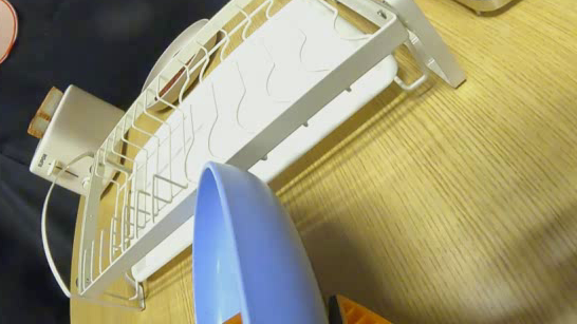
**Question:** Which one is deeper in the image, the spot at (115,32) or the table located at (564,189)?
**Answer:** The spot at (115,32)

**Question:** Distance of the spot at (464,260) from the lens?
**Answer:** 0.160 m

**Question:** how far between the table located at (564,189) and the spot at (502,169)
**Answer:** 0.040 m

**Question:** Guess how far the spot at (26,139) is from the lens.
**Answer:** 0.814 m

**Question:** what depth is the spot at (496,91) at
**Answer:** 0.190 m

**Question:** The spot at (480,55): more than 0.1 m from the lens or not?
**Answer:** Yes

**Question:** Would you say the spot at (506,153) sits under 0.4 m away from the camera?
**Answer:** Yes

